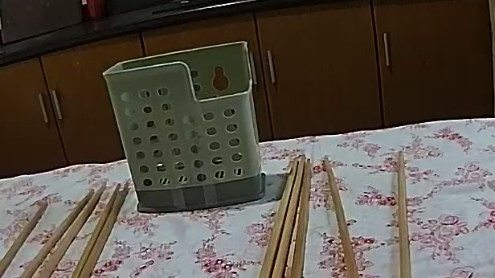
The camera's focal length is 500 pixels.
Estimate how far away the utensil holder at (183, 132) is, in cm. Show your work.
Actual size ≈ 12.9 cm
Edges: (121, 143), (255, 119)
Size in the image = sqrt((255 - 121)^2 + (143 - 119)^2) = 136 px
Distance = focal length * actual size / size in the image = 500 * 12.9 / 136 = 47.4 cm
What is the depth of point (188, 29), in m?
1.532
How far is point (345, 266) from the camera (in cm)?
35.2
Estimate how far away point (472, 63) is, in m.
1.515
